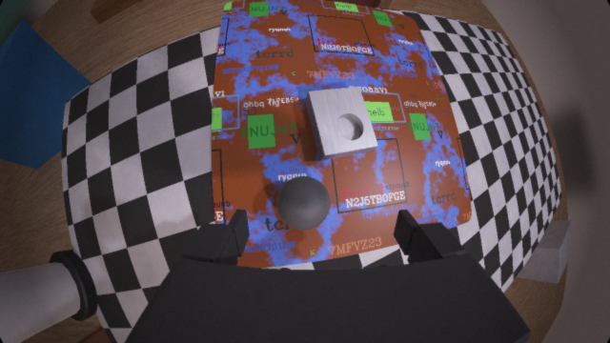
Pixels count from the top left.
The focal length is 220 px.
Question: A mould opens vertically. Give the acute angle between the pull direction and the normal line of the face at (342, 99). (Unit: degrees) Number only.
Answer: 0

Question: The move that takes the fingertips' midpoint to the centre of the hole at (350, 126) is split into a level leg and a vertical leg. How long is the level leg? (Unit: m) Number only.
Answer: 0.09

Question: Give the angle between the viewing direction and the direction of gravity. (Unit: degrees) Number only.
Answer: 13

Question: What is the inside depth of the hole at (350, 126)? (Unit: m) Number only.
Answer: 0.01

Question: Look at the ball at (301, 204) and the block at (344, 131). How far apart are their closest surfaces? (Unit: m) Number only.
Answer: 0.02

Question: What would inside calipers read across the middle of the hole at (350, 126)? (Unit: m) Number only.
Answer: 0.03

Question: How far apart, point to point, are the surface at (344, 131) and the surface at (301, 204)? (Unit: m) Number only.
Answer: 0.09

